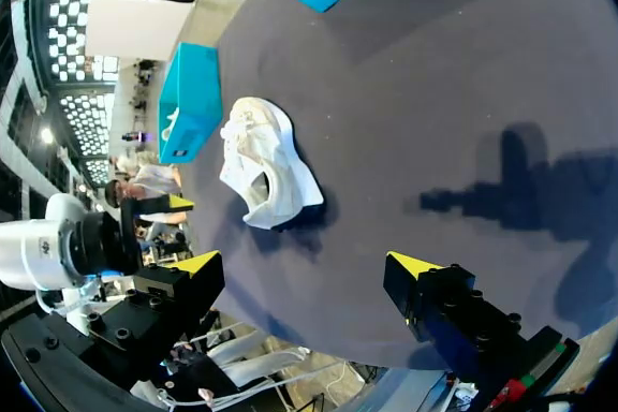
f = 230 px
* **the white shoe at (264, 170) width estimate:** 0.142 metres.
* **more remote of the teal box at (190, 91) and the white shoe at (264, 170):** The teal box.
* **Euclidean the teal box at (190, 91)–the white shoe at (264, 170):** 0.413 metres.
